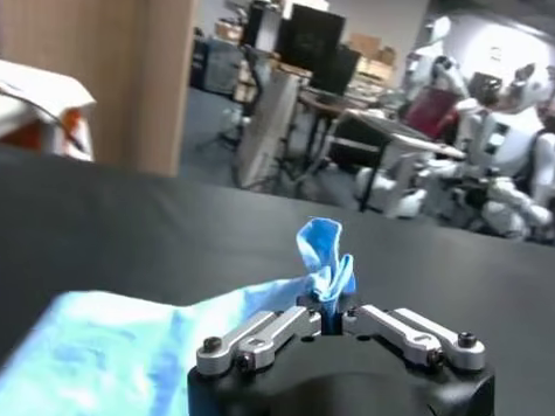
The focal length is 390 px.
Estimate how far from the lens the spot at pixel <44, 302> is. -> The camera is 327 millimeters from the spot at pixel <44, 302>.
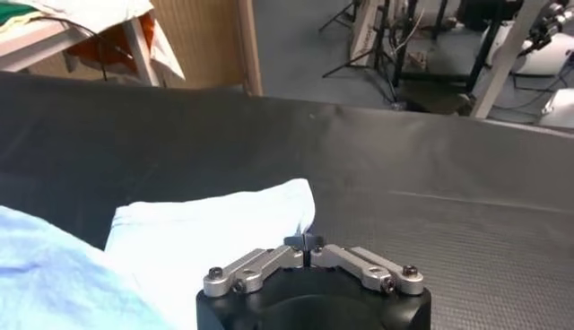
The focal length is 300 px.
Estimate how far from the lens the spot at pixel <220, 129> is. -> The camera is 341 millimeters from the spot at pixel <220, 129>.
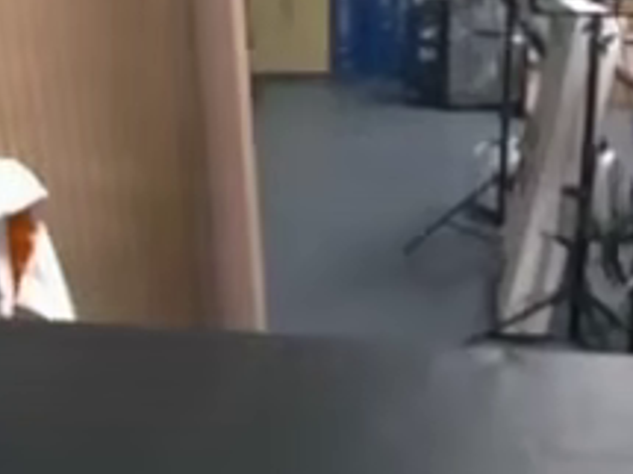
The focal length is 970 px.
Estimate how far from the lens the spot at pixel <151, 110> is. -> The camera is 2047 millimeters from the spot at pixel <151, 110>.
